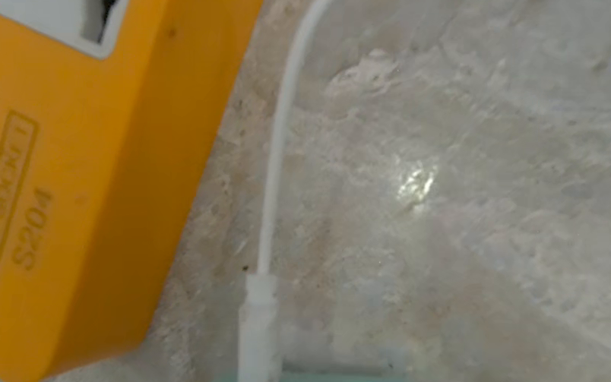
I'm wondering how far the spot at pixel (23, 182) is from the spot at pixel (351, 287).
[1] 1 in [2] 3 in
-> 2
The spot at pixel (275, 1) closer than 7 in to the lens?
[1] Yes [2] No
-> 1
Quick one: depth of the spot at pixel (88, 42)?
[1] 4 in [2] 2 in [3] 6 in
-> 1
